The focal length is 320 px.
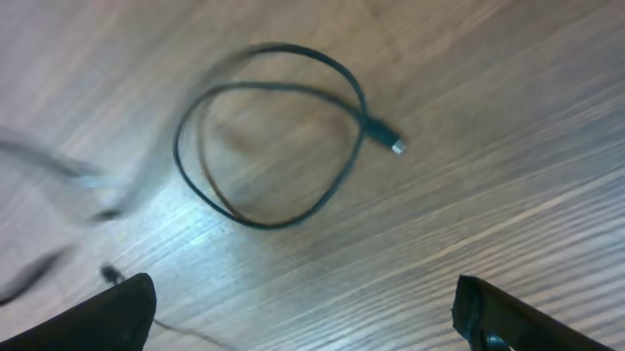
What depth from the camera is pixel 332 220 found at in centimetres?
24.6

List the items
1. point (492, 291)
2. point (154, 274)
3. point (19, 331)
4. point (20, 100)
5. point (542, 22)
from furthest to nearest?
point (19, 331) → point (20, 100) → point (154, 274) → point (542, 22) → point (492, 291)

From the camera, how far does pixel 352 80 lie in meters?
0.233

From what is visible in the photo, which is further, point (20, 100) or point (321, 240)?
point (20, 100)

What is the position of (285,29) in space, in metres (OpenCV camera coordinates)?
(-0.019, -0.114, 0.247)

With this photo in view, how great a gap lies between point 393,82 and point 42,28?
376 millimetres

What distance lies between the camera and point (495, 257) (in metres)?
0.211

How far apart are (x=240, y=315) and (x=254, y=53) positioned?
0.226 meters

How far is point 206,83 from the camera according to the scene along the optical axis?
27.4 centimetres

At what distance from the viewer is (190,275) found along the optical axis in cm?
29.5

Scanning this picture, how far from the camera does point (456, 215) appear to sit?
0.712 ft

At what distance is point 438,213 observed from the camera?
220 mm

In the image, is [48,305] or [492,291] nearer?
[492,291]

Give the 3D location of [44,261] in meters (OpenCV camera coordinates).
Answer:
(-0.309, 0.102, 0.366)

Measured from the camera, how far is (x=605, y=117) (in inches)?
7.32

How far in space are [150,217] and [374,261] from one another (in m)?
0.216

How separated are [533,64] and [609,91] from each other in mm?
43
